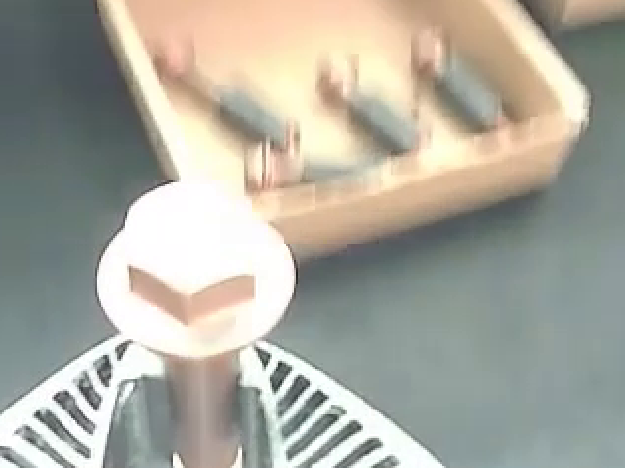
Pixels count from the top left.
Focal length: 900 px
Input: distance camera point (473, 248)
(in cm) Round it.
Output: 35 centimetres
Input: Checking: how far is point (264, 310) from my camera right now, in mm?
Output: 100 millimetres
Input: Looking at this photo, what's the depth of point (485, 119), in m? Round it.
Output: 0.36 metres
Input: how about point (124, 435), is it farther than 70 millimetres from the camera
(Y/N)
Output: Y
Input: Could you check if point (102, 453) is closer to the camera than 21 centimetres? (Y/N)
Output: Y
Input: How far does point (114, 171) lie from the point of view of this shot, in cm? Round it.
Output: 34 centimetres
